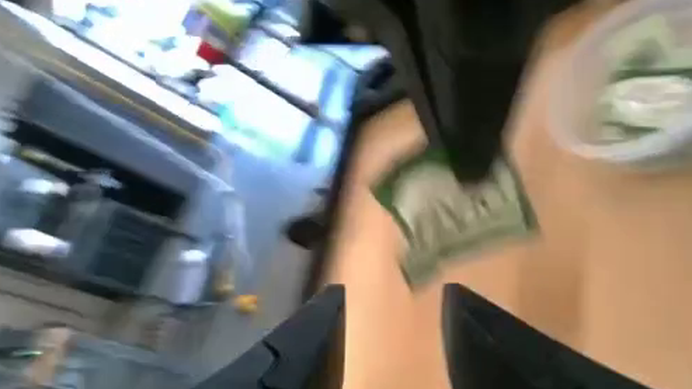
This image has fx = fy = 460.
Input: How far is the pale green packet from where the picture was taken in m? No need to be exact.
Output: 0.14
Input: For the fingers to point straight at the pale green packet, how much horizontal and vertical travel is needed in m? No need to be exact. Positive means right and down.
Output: [0.02, -0.01]
